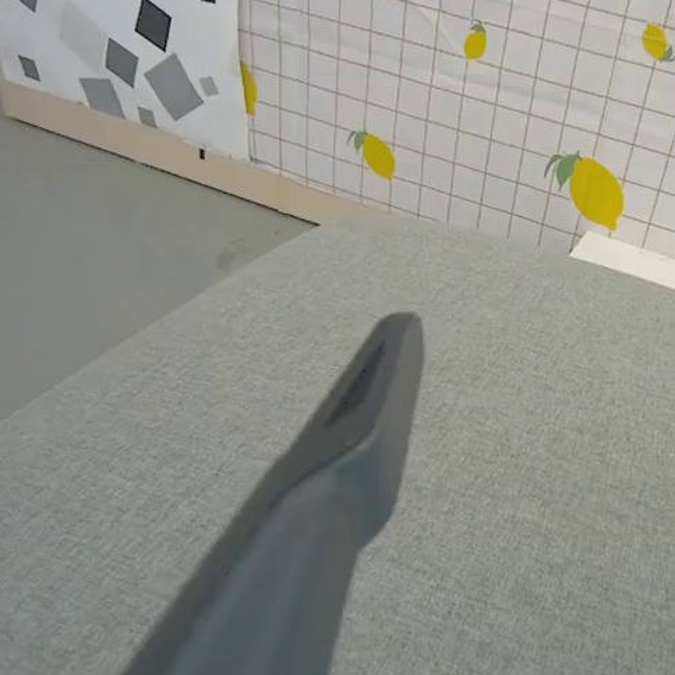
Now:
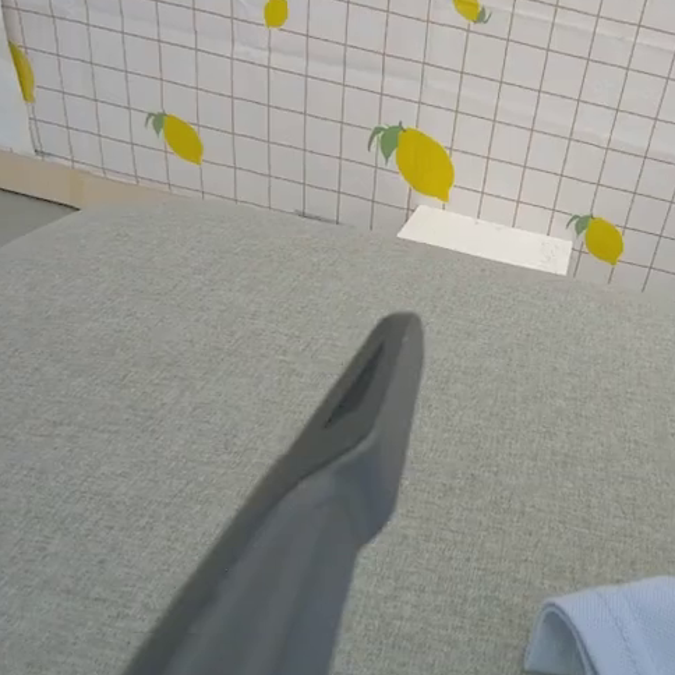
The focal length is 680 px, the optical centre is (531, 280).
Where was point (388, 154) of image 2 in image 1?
[562, 181]
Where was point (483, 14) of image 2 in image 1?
[670, 53]
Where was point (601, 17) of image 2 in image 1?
out of view
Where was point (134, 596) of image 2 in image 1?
[437, 558]
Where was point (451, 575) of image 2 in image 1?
out of view
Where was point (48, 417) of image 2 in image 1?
hidden
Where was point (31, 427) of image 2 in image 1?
hidden
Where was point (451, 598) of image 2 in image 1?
out of view
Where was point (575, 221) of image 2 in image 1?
out of view
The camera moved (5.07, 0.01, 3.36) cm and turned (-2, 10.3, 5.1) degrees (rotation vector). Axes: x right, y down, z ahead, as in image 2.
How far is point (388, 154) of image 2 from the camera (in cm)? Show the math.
Match in image 1: (562, 181)
Lens distortion: small
Without the rotation = (562, 181) rotated by (2, -10.3, -5.1) degrees = (429, 159)
Shift in x = 429 - 388 = 41 px
Pixels from centre = 429 - 531 = -102 px
Depth = (focal length * move right - pixels from centre * move ahead) / shift = (680 * 5.07 - (-102) * 3.36) / 41 = (3447.6 - (-342.72)) / 41 = 3790.32 / 41 = 92.4 cm
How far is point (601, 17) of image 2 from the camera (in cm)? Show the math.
Match in image 1: out of view, so can't triangulate
Depth: about 78.7 cm
